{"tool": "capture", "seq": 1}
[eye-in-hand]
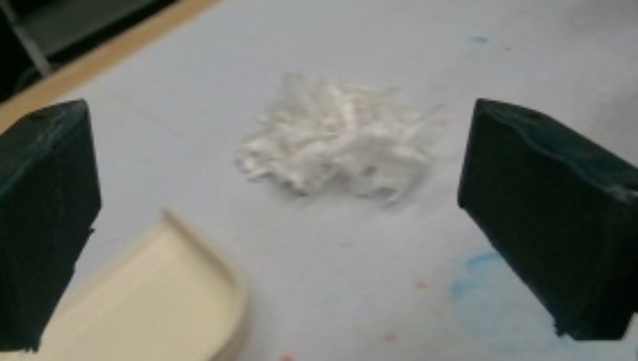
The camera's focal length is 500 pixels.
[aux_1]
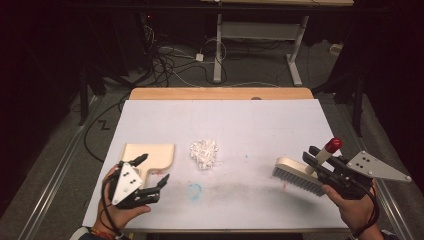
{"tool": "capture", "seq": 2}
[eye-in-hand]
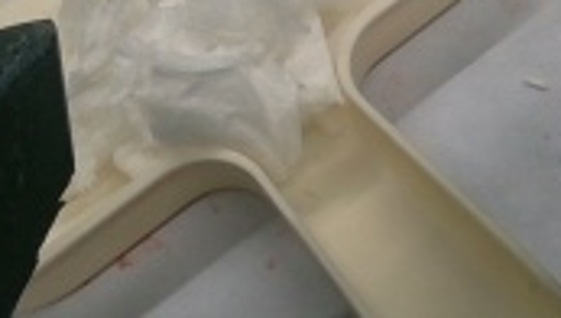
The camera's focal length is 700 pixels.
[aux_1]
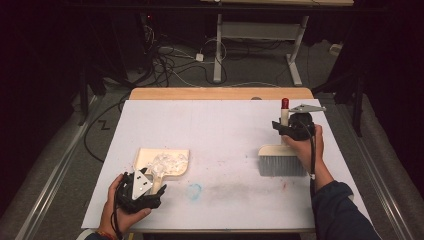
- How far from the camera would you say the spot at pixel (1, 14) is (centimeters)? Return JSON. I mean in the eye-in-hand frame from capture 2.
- {"estimate_cm": 19.5}
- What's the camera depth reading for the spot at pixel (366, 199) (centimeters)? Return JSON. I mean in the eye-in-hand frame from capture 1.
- {"estimate_cm": 27.4}
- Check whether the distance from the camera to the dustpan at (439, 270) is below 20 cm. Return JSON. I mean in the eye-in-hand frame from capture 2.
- {"estimate": true}
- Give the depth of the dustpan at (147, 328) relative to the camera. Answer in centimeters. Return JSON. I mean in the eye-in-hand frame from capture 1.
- {"estimate_cm": 23.7}
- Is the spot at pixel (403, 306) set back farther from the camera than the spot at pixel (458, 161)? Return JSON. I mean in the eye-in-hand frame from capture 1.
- {"estimate": false}
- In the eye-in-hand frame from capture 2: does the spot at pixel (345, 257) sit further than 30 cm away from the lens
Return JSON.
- {"estimate": false}
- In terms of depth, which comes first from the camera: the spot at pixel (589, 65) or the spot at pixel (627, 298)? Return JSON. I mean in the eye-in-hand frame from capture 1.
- {"estimate": "spot at pixel (627, 298)"}
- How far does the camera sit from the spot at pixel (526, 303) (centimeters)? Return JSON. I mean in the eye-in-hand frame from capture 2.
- {"estimate_cm": 12.5}
